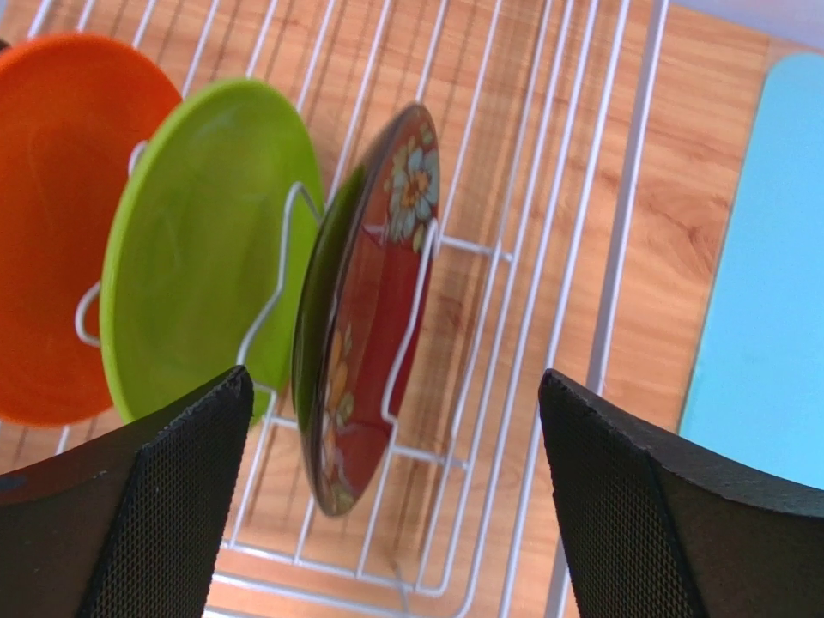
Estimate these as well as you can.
Tell me whether the orange plate located at 47,118 is left or right of the dish rack located at 383,563 in the image.
Answer: left
In the image, should the dish rack located at 383,563 move up or down to reach the orange plate located at 47,118?
Answer: up
Which is it for the orange plate located at 47,118 to reach the dish rack located at 383,563: farther from the camera, or closer to it?
Answer: farther
